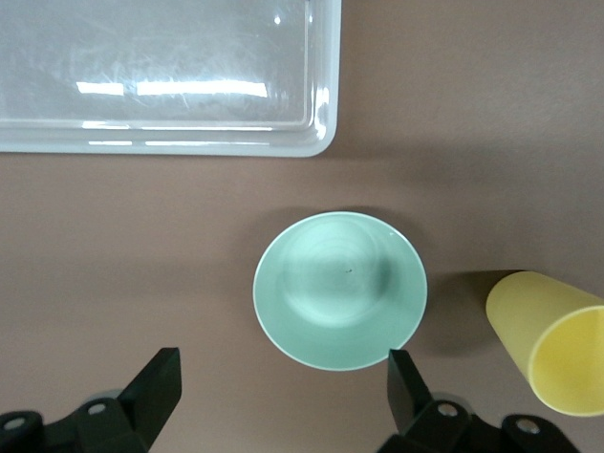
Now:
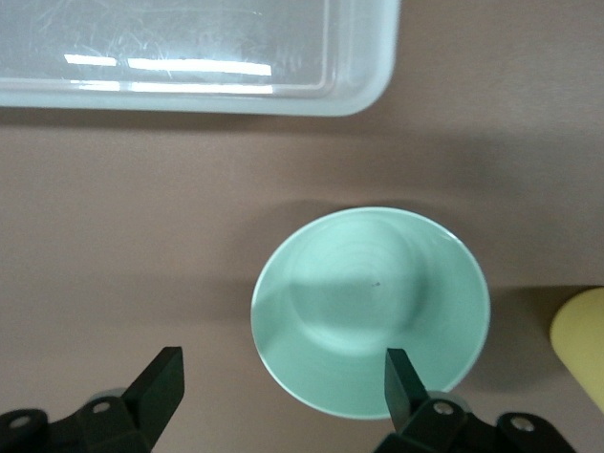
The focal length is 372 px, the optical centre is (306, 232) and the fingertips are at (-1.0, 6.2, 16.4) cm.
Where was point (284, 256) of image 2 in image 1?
[277, 250]
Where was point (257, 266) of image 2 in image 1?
[256, 258]
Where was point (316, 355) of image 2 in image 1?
[304, 327]
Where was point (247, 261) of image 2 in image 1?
[248, 254]
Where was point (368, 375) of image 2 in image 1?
[344, 340]
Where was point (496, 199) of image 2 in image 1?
[438, 204]
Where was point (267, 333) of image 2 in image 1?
[265, 310]
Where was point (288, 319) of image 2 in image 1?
[282, 299]
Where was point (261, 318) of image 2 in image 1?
[260, 299]
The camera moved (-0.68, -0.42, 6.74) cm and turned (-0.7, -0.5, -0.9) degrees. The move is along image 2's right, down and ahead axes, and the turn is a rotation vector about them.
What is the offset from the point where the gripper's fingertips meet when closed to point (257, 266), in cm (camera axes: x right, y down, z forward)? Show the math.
Same point in image 1: (256, 258)
Lens distortion: small
With the camera's turn undone = (256, 258) rotated by (0.7, 0.5, 0.9) degrees = (259, 253)
Parallax in y = 253 − 266 = -13 px
Pixels from centre = 253 − 232 = 21 px
Depth = (focal length × move down − pixels from centre × move ahead) ÷ parallax = (372 × (-0.42) − 21 × 6.74) ÷ (-13) = (-156.24 − 141.54) ÷ (-13) = -297.78 ÷ (-13) = 22.9 cm
Right of the camera = (x − centre x) × depth ÷ focal length = (257 − 306) × 22.9 ÷ 372 = -3.0 cm
Down from the camera = (y − centre y) × depth ÷ focal length = (266 − 232) × 22.9 ÷ 372 = 2.1 cm
Offset = (right, down, depth) − fingertips = (-3.0, 2.1, 22.9) − (-1.0, 6.2, 16.4) = (-2.0, -4.1, 6.5) cm
Between the fingers? no
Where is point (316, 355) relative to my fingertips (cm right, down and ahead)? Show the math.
Same point in image 1: (304, 327)
Lens distortion: small
With the camera's turn undone = (304, 327) rotated by (0.7, 0.5, 0.9) degrees = (306, 322)
Parallax in y = 322 − 355 = -33 px
Pixels from centre = 322 − 232 = 90 px
Depth = (focal length × move down − pixels from centre × move ahead) ÷ parallax = (372 × (-0.42) − 90 × 6.74) ÷ (-33) = (-156.24 − 606.6) ÷ (-33) = -762.84 ÷ (-33) = 23.1 cm
Right of the camera = (x − centre x) × depth ÷ focal length = (316 − 306) × 23.1 ÷ 372 = 0.6 cm
Down from the camera = (y − centre y) × depth ÷ focal length = (355 − 232) × 23.1 ÷ 372 = 7.6 cm
Offset = (right, down, depth) − fingertips = (0.6, 7.6, 23.1) − (-1.0, 6.2, 16.4) = (1.6, 1.4, 6.7) cm
Between the fingers? no
